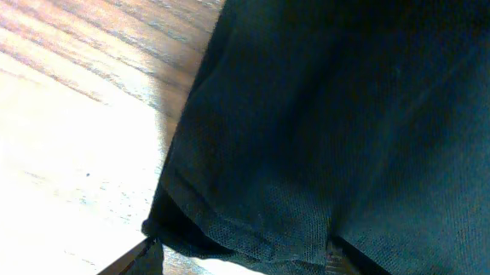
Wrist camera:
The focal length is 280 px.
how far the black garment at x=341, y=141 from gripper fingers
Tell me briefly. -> The gap from the gripper tips to the black garment at x=341, y=141 is around 2.0 inches.
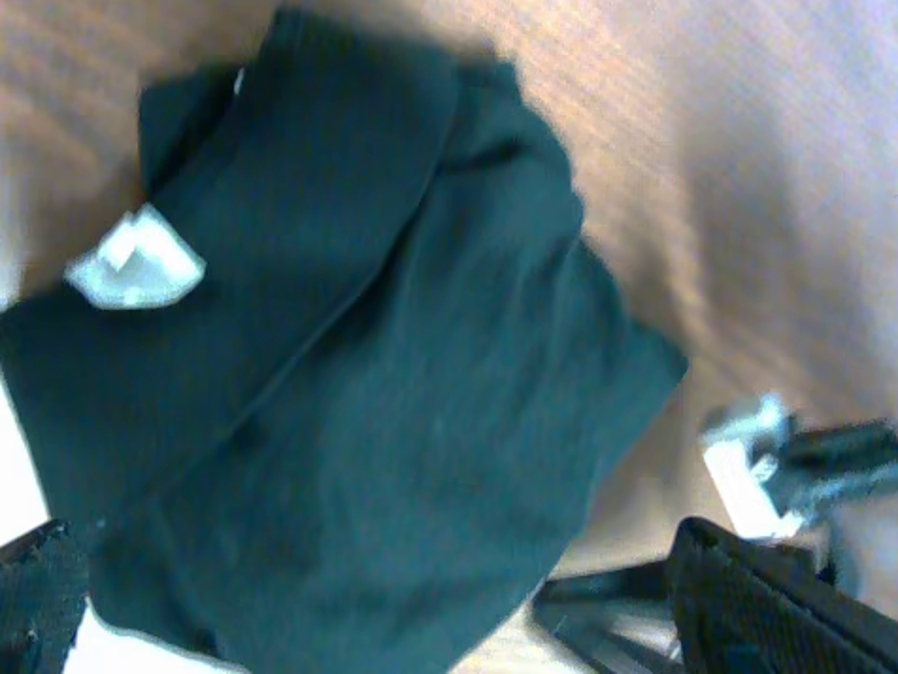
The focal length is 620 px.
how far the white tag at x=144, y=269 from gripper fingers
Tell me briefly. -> The gap from the gripper tips to the white tag at x=144, y=269 is around 4.9 inches.
